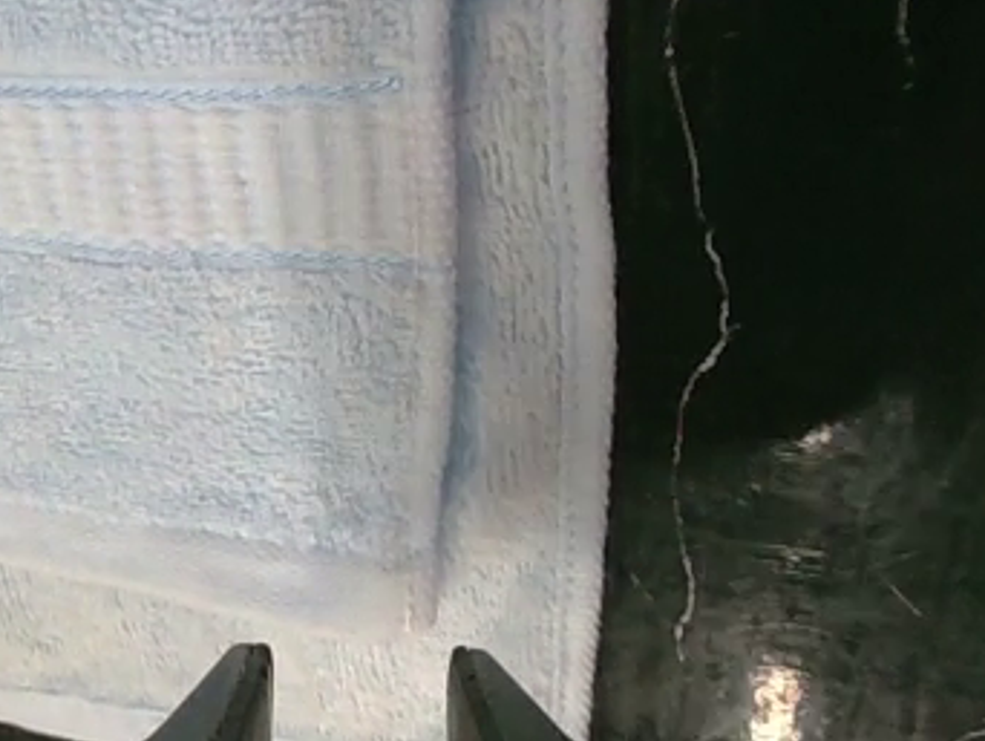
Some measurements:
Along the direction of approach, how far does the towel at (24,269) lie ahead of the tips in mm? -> The towel at (24,269) lies ahead of the gripper tips, along the gripper axis, by 61 millimetres.
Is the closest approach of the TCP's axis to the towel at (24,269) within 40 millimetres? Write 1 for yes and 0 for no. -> 0
